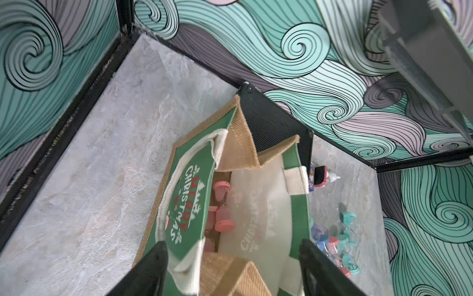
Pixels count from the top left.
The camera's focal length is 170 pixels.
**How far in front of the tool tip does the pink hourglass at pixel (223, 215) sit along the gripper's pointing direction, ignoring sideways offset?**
8.2 in

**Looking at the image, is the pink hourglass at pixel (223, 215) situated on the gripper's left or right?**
Left

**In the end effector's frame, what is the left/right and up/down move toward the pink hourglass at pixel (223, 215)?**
Left 0.9 in, down 7.8 in

